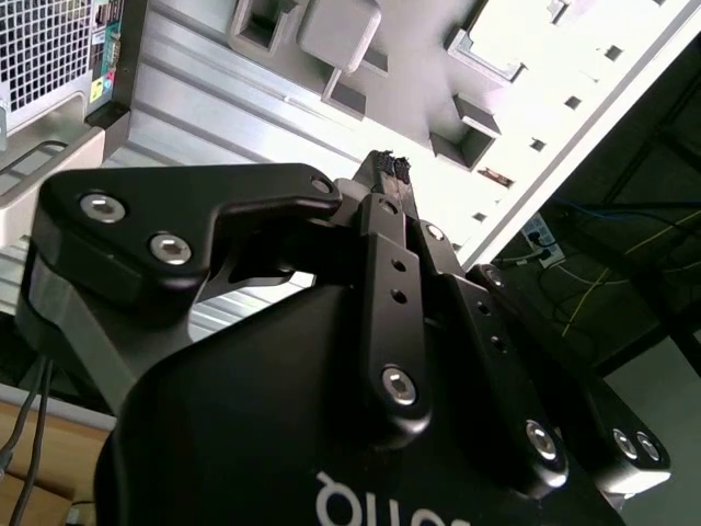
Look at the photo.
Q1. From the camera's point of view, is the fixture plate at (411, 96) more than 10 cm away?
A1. Yes

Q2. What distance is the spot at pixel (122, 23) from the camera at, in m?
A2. I'd estimate 0.296 m.

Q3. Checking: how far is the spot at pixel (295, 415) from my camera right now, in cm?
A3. It's 6.5 cm away.

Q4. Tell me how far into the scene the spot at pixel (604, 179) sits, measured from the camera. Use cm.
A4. Approximately 123.4 cm.

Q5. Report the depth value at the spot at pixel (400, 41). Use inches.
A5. The spot at pixel (400, 41) sits about 12.0 in away.

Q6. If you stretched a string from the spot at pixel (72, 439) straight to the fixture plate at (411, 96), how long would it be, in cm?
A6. 102.6 cm

